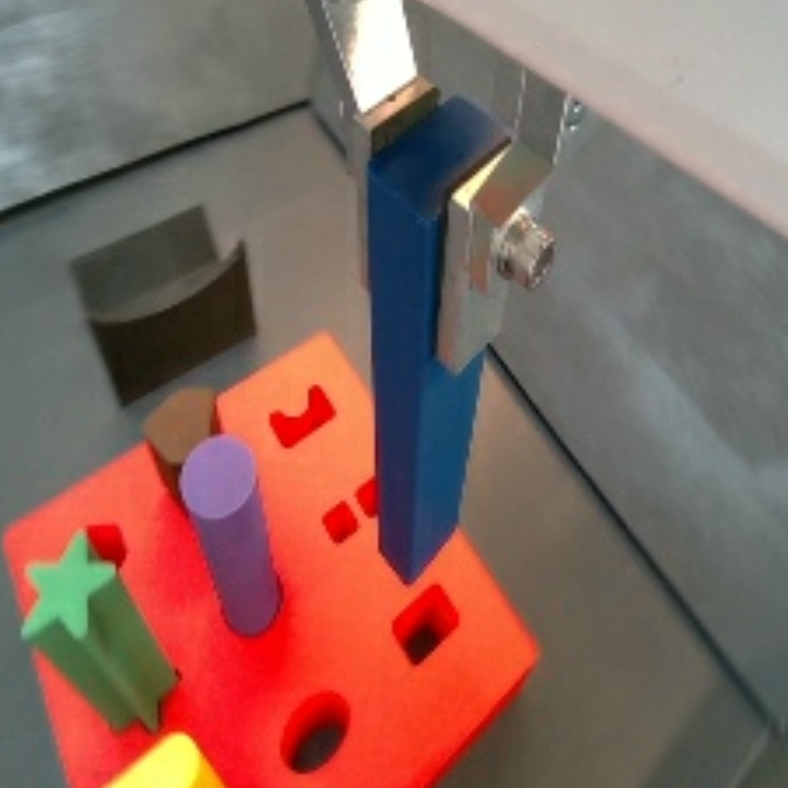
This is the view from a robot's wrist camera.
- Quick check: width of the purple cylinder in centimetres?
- 3 cm
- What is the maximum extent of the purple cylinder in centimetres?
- 10 cm
